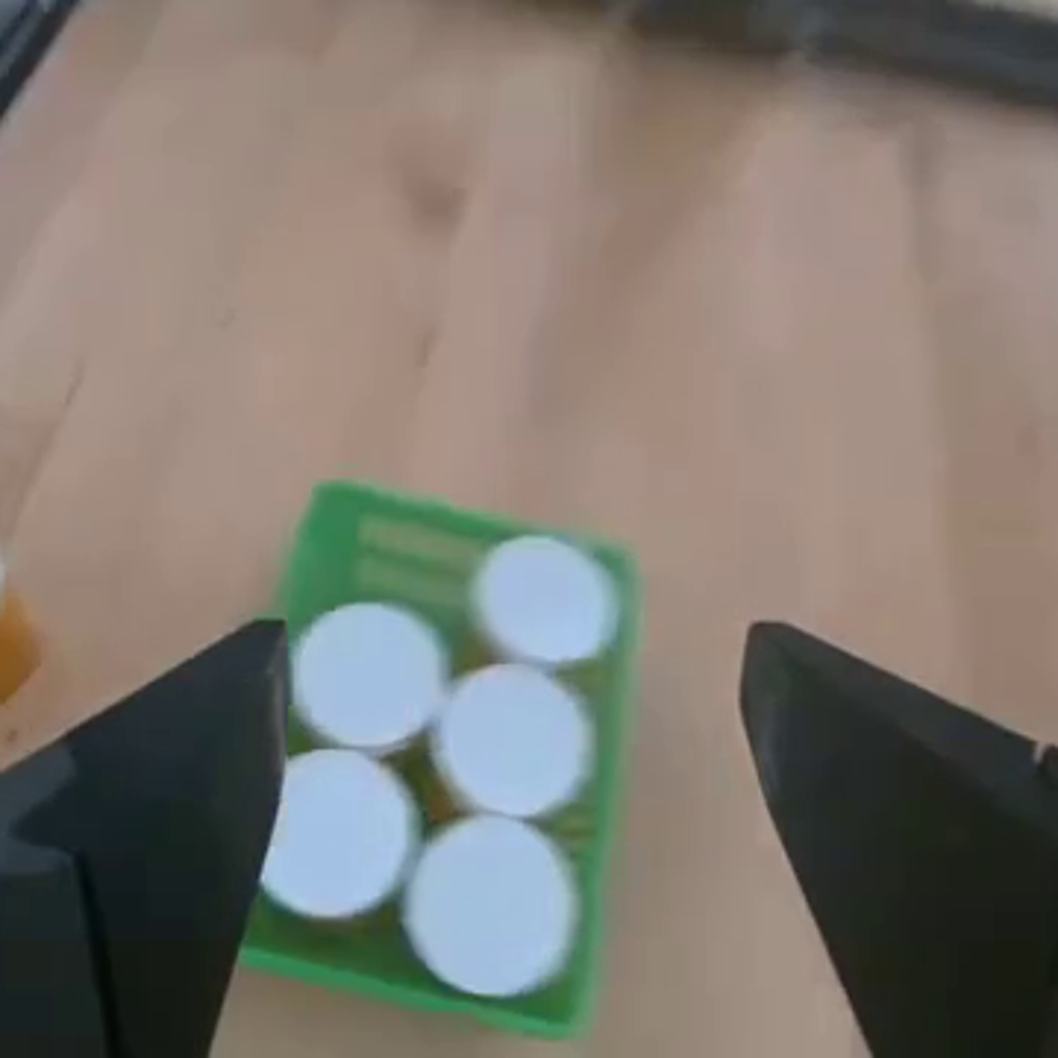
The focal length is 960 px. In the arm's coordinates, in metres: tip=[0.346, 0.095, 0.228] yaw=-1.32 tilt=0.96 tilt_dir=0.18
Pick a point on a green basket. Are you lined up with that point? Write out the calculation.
Green basket: at (368, 551)
Spot straight below the gripper: (403, 963)
Gap right in the picture: about -0.014 m
Gap up in the picture: about 0.128 m
Picture right, in the arm's axes = (cos(yaw), sin(yaw)) = (cos(-1.32), sin(-1.32)) = (0.248, -0.969)
Picture up, in the arm's axes = (-sin(yaw), cos(yaw)) = (0.969, 0.248)
Move = gap right * picture right + gap up * picture up = -0.014 * (0.248, -0.969) + 0.128 * (0.969, 0.248) = (0.121, 0.045) m
Target = tip + move = (0.346, 0.095) + (0.121, 0.045) = (0.467, 0.140) m
Distance to move = sqrt(0.121^2 + 0.045^2) = 0.129 m
Lined up (within 0.02 m)? 0.129 >= 0.02, so no
